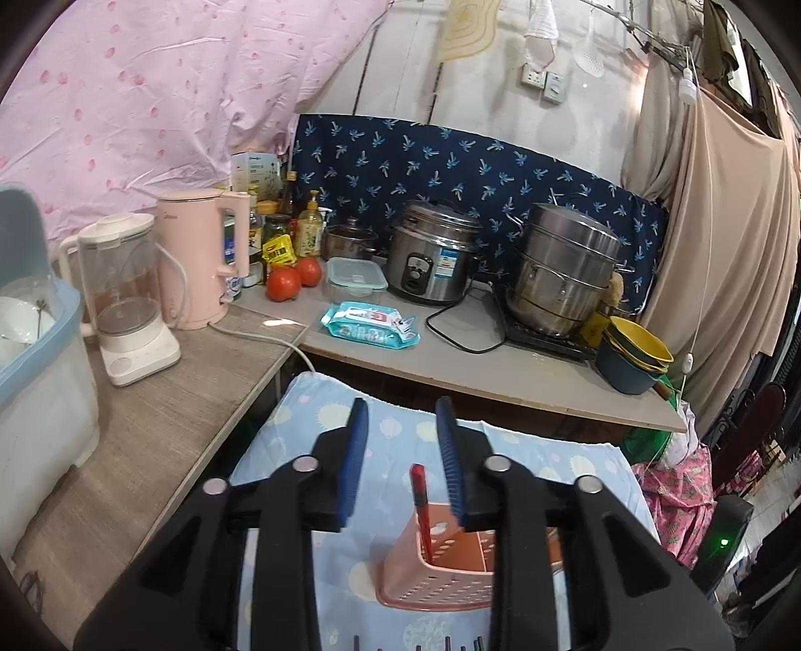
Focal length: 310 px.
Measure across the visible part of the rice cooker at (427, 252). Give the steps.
True span: about 23.5 cm
Edge pixels: (391, 244), (473, 262)
Apparent span = sqrt((473 - 391)^2 + (262 - 244)^2) = 84 px
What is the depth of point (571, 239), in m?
0.634
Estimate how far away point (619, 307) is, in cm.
84.6
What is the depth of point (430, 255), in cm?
77.7
